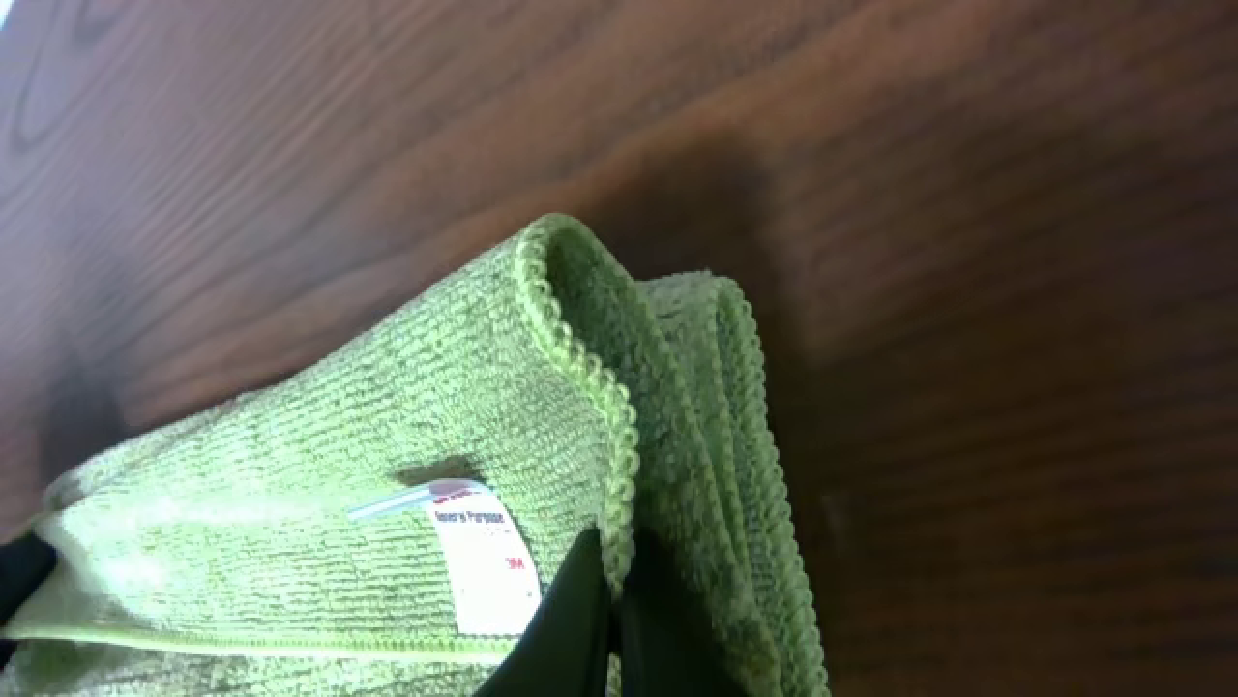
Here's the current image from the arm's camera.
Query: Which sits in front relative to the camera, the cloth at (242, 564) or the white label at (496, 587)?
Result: the white label
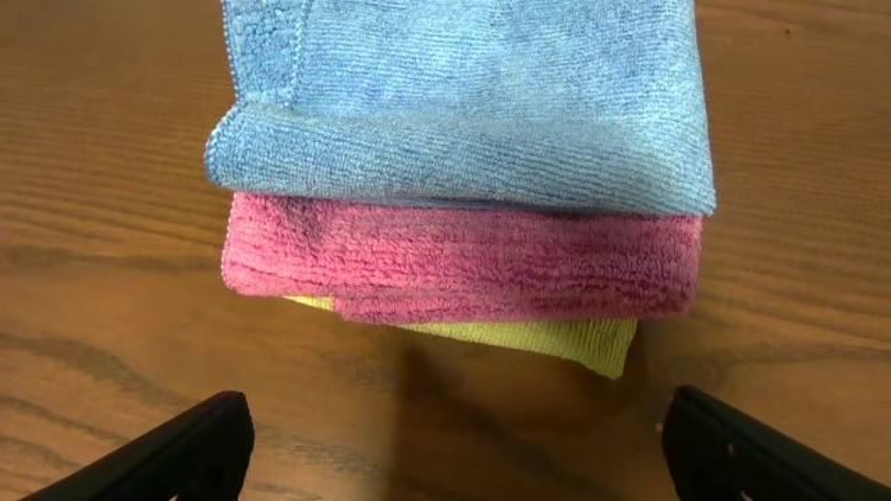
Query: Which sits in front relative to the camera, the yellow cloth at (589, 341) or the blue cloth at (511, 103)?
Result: the blue cloth
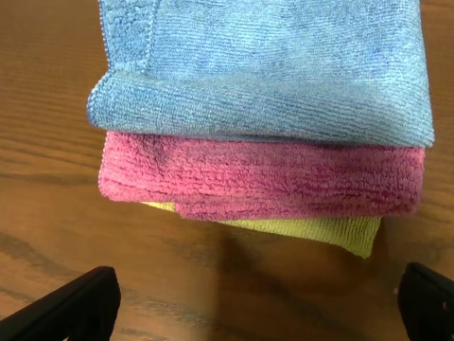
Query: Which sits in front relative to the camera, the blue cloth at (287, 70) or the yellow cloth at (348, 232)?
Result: the blue cloth
